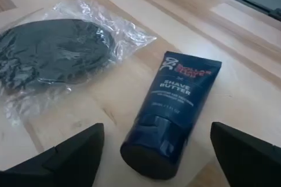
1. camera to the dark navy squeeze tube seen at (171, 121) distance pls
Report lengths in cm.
About 9.6 centimeters.
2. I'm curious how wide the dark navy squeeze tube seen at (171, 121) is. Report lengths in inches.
About 1.2 inches.
